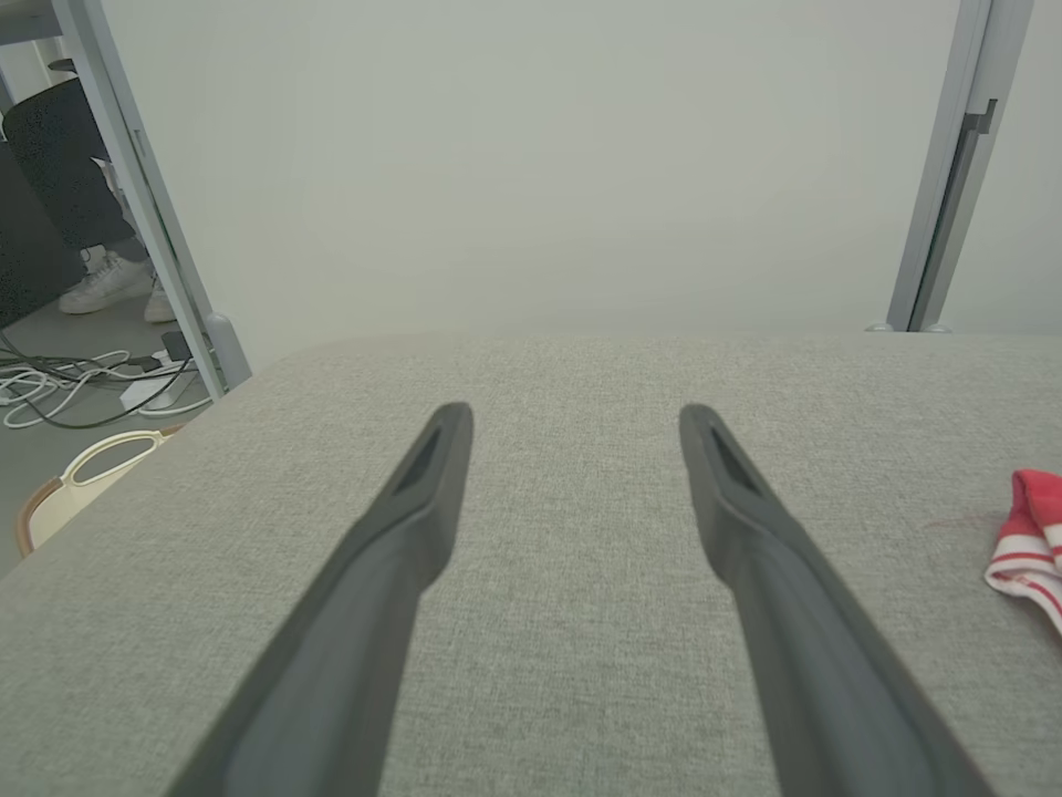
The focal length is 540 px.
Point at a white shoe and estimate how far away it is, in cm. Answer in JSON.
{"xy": [118, 280], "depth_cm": 163.1}
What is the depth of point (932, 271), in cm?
68.1
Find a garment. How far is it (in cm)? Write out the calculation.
Location: (49, 125)
Edge pixels: (37, 95), (95, 244)
Size in the image = √((95 − 37)² + (244 − 95)²) = 160 px
Real size ≈ 40.6 cm
Depth = focal length × real size ÷ size in the image = 540 × 40.6 ÷ 160 = 137.0 cm
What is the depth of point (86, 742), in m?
0.176
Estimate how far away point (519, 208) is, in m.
0.701
